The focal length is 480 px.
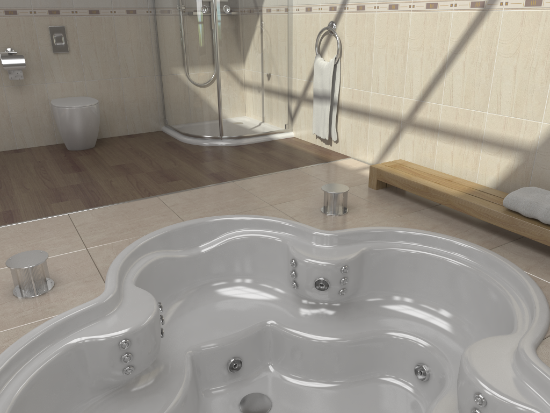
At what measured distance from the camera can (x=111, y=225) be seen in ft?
8.07

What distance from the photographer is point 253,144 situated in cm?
397

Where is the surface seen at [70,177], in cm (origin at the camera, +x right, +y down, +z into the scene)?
(-137, -19, 319)

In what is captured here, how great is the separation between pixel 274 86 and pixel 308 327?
2.32 m

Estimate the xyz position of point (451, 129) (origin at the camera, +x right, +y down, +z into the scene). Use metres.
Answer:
(1.02, -0.44, 2.76)

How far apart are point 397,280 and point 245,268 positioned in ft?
2.58

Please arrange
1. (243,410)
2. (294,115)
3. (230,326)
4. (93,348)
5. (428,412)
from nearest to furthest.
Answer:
1. (93,348)
2. (428,412)
3. (243,410)
4. (230,326)
5. (294,115)

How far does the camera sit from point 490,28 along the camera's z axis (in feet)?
7.96

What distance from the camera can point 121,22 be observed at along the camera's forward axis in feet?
13.2

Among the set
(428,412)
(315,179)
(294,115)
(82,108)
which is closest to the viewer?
(428,412)

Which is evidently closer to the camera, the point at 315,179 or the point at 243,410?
the point at 243,410

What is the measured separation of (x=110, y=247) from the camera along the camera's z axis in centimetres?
222

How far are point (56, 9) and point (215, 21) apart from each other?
1282 mm

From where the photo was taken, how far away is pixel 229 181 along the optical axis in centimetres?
308

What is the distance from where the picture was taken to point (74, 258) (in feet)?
6.95

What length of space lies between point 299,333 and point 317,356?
0.14 meters

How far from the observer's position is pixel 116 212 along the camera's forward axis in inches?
103

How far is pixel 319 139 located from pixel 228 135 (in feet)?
2.47

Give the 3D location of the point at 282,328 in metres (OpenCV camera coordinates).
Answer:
(0.03, 0.59, 2.29)

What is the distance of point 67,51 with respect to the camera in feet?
12.7

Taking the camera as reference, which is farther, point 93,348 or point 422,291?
point 422,291

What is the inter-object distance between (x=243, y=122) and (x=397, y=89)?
1.37m

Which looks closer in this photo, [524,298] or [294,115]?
[524,298]
